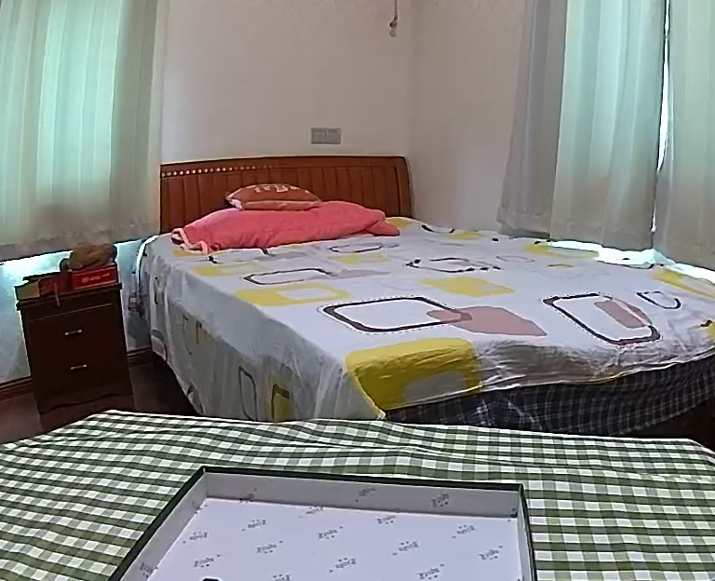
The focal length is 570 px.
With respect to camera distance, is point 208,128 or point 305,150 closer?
point 208,128

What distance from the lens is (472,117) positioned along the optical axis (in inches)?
108.23

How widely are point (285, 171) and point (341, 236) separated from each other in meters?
0.638

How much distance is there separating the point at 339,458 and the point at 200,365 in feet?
3.207

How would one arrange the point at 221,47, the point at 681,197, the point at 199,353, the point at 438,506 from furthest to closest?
the point at 221,47
the point at 681,197
the point at 199,353
the point at 438,506

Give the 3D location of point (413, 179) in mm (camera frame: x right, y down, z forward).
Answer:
(302, -643, 3231)

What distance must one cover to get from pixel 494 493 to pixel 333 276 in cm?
101.6

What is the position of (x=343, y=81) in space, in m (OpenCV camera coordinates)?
(-0.118, -1.173, 3.046)

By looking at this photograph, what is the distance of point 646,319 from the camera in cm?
122.7

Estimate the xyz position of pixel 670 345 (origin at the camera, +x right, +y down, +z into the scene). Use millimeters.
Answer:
(702, 102, 1149)

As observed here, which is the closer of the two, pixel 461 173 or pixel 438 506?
pixel 438 506

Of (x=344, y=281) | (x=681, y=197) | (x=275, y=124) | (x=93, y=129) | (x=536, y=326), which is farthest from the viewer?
(x=275, y=124)

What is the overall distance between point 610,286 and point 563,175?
0.818 metres

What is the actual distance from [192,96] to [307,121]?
0.646m

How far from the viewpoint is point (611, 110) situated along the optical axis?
75.61 inches

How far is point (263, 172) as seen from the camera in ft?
9.382

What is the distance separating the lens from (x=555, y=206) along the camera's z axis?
2.140 meters

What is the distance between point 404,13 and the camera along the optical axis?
3107mm

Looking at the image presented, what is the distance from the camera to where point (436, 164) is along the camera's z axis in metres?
3.050

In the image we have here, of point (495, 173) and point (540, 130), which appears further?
point (495, 173)

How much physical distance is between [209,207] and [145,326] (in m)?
0.637

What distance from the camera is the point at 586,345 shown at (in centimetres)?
102.0

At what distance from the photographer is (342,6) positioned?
9.683 feet
